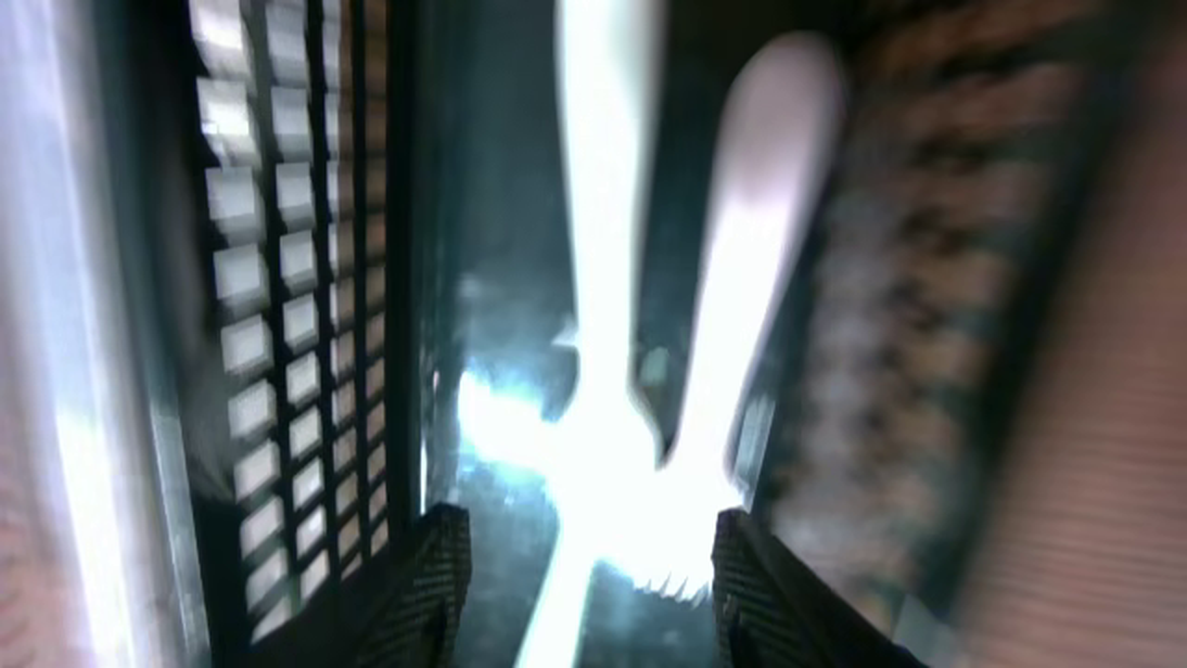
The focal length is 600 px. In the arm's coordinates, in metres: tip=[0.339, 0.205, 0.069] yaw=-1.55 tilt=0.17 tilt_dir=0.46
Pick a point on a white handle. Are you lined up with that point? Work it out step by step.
White handle: at (785, 93)
Spot straight below the gripper: (610, 382)
Offset right in the picture ≈ 0.042 m
Offset up in the picture ≈ 0.075 m
Picture right, in the arm's axes = (cos(yaw), sin(yaw)) = (cos(-1.55), sin(-1.55)) = (0.021, -1.000)
Picture up, in the arm's axes = (-sin(yaw), cos(yaw)) = (1.000, 0.021)
Move = offset right * picture right + offset up * picture up = 0.042 * (0.021, -1.000) + 0.075 * (1.000, 0.021) = (0.076, -0.040) m
New position = tip + move = (0.339, 0.205) + (0.076, -0.040) = (0.415, 0.165) m
Distance to move = sqrt(0.076^2 + (-0.040)^2) = 0.086 m
Lined up (within 0.02 m)? 0.086 >= 0.02, so no
